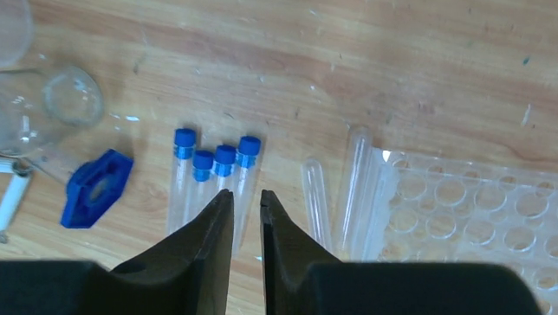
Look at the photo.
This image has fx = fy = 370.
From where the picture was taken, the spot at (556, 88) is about 0.196 metres away.
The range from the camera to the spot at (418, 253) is 0.234 metres.
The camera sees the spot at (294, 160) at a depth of 0.227 metres.
